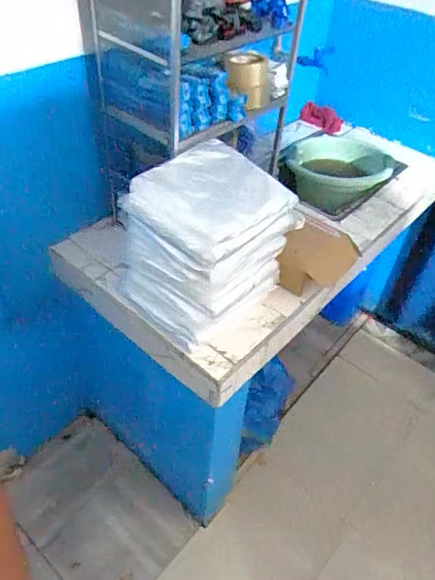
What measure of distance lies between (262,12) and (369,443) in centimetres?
158.0

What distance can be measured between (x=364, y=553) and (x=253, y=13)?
5.377ft

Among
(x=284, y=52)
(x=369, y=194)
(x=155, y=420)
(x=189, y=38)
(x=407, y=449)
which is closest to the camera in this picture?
(x=189, y=38)

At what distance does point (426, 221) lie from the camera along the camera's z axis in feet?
5.55

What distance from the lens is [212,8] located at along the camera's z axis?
82.2cm

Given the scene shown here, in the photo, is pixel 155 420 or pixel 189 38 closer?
pixel 189 38

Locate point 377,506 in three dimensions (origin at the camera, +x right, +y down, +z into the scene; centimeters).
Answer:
(59.3, 80.3, 166.6)

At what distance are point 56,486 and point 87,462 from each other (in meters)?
0.12

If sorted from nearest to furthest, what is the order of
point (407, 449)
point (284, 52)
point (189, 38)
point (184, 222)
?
point (184, 222) → point (189, 38) → point (284, 52) → point (407, 449)

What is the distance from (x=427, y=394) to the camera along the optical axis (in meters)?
1.89

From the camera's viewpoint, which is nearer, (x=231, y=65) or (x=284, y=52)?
(x=231, y=65)

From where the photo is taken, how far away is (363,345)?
1.97 meters

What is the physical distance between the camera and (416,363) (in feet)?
6.34

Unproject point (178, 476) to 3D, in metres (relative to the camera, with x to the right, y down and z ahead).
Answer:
(-0.131, 0.627, 1.508)

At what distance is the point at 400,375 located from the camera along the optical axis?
1.94m

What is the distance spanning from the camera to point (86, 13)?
0.86 m

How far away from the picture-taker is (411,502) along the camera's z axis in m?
1.68

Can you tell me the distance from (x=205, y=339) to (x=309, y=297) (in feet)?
0.93

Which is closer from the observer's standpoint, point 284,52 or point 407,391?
point 284,52

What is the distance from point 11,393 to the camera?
4.723ft

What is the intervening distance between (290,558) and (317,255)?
0.99m

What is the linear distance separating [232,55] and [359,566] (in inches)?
61.65

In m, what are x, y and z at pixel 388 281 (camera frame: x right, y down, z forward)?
(0.728, -0.038, 1.907)
